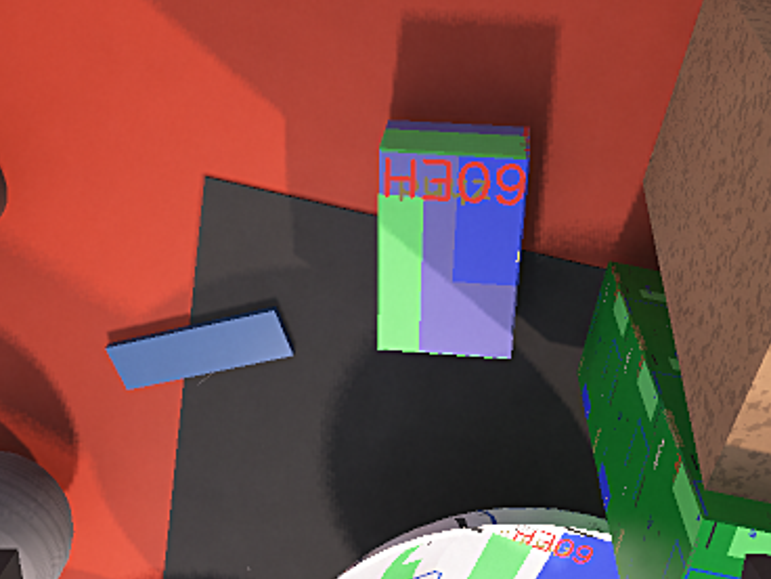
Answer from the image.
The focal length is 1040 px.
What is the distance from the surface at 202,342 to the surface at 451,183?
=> ~122 millimetres
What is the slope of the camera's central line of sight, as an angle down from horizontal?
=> ~59°
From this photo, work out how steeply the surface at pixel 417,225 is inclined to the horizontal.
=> ~0°
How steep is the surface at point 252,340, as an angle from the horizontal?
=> ~0°
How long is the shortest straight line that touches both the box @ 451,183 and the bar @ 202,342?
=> ~38 millimetres
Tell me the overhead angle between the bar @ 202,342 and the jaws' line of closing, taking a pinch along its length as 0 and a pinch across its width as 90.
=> ~18°
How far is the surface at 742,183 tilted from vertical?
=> ~0°
